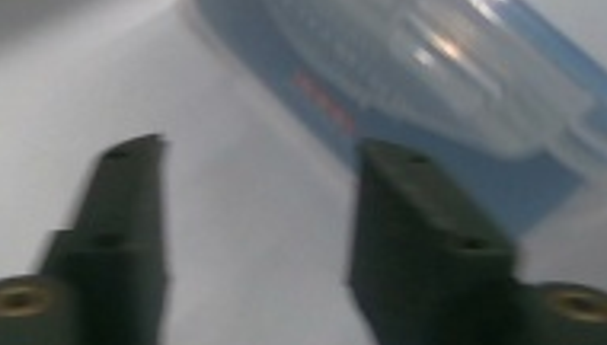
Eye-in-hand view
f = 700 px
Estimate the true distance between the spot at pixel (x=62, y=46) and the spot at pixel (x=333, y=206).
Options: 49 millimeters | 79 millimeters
79 millimeters
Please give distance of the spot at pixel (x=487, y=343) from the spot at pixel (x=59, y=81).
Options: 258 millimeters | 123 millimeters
123 millimeters
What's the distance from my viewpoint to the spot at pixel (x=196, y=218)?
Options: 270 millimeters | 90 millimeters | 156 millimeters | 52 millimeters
156 millimeters
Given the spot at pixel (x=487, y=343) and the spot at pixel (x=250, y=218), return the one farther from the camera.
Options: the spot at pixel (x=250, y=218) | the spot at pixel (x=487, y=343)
the spot at pixel (x=250, y=218)
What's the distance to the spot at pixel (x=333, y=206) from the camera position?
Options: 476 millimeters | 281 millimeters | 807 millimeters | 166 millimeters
166 millimeters
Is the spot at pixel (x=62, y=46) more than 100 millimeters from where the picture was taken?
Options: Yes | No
Yes
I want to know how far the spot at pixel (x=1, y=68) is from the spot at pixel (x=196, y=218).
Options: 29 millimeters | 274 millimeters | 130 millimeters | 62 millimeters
62 millimeters
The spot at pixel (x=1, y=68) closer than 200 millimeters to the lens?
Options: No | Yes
Yes
